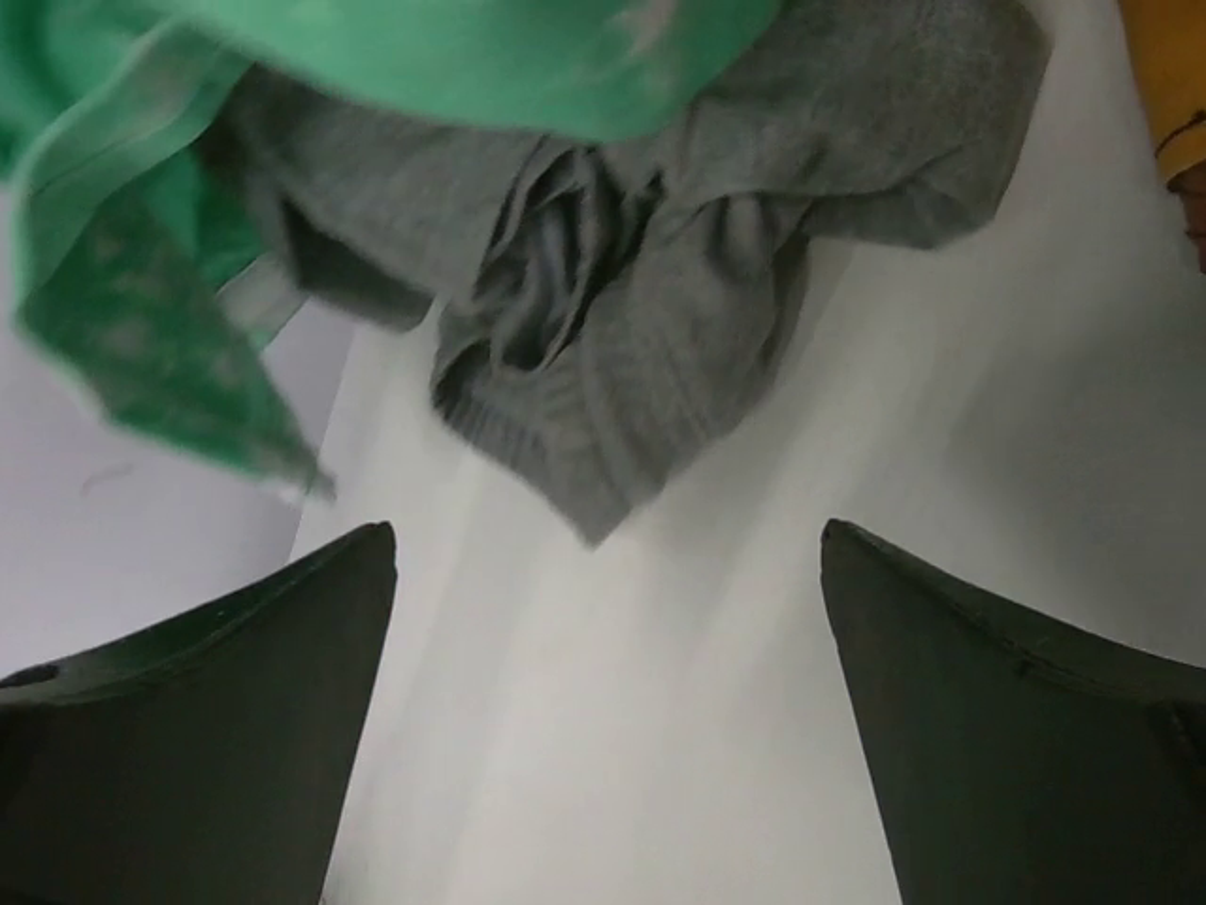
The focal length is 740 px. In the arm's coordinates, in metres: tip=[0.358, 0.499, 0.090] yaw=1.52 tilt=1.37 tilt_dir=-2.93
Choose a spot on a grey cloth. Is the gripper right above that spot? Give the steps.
Grey cloth: at (617, 319)
Where the gripper would land: (825, 579)
Gap right in the image ≈ -0.043 m
Gap up in the image ≈ 0.085 m
Image right, in the arm's axes = (cos(yaw), sin(yaw)) = (cos(1.52), sin(1.52)) = (0.051, 0.999)
Image up, in the arm's axes = (-sin(yaw), cos(yaw)) = (-0.999, 0.051)
Move = gap right × image right + gap up × image up = -0.043 × (0.051, 0.999) + 0.085 × (-0.999, 0.051) = (-0.087, -0.039) m
Target = tip + move = (0.358, 0.499) + (-0.087, -0.039) = (0.271, 0.460) m
Distance to move = √((-0.087)² + (-0.039)²) = 0.095 m
Lined up (within 0.02 m)? 0.095 ≥ 0.02, so no
